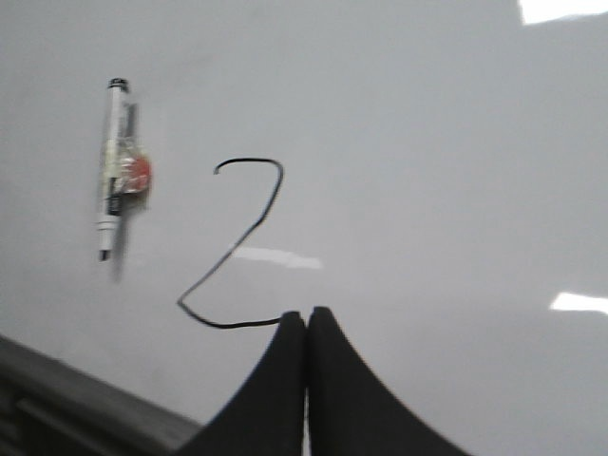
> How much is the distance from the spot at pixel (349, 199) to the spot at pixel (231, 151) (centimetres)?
9.7
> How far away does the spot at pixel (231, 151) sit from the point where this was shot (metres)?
0.317
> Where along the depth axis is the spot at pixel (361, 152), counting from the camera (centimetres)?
26.8
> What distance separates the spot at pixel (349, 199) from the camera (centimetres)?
26.7
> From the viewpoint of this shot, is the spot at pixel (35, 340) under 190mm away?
no
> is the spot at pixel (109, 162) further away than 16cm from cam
yes
